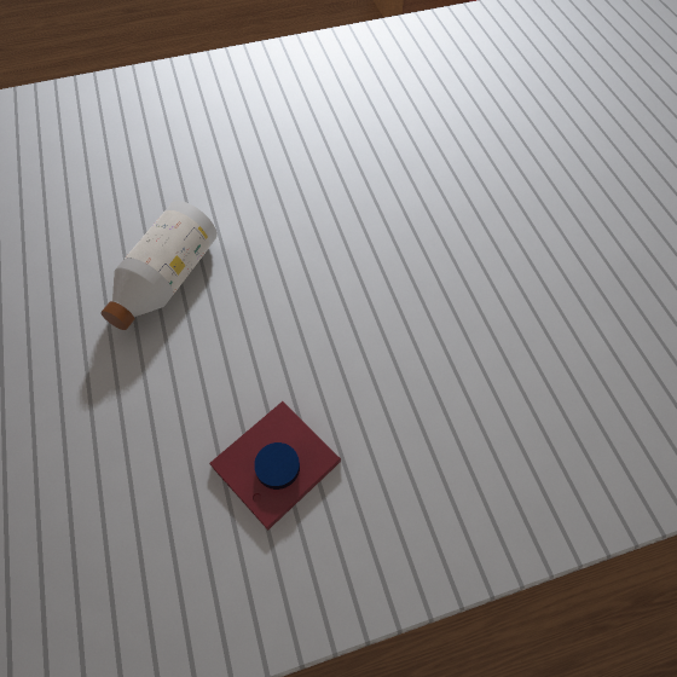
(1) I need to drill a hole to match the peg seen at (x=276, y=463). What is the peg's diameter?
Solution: 4.0 centimeters
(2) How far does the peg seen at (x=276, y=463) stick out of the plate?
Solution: 1.1 centimeters
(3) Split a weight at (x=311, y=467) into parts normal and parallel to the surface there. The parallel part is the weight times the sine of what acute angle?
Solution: 0 degrees
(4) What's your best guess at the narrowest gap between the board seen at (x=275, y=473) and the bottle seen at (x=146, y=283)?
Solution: 16.4 centimeters
